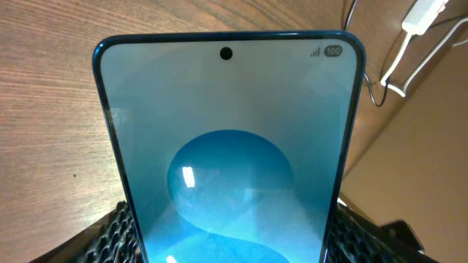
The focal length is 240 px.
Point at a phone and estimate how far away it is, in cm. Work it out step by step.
Position in the image: (229, 104)
Endpoints: (113, 147), (347, 147)
Size in pixels = 347 − 113 = 234 px
Actual size ≈ 7.7 cm
Depth = focal length × actual size / size in pixels = 240 × 7.7 / 234 = 7.9 cm
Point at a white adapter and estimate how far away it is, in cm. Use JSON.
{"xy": [425, 11], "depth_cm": 36.9}
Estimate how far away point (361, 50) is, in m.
0.064
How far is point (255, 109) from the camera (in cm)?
7.2
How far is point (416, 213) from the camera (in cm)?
71.1
